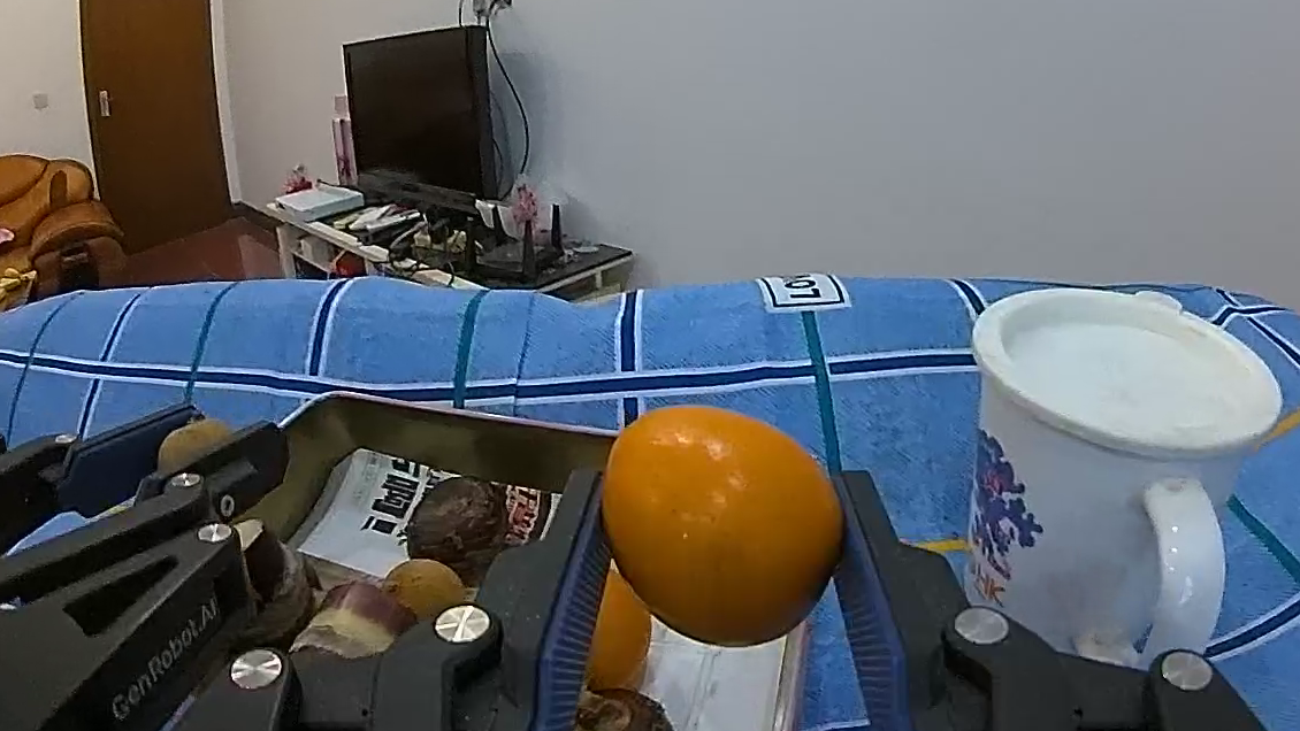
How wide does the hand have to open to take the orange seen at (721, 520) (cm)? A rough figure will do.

Best guess: 4 cm.

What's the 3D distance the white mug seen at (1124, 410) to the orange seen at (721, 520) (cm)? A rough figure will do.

About 12 cm, straight-line.

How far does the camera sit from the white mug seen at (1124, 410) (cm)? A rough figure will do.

Depth: 16 cm.

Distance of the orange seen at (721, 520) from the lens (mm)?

It's 97 mm away.

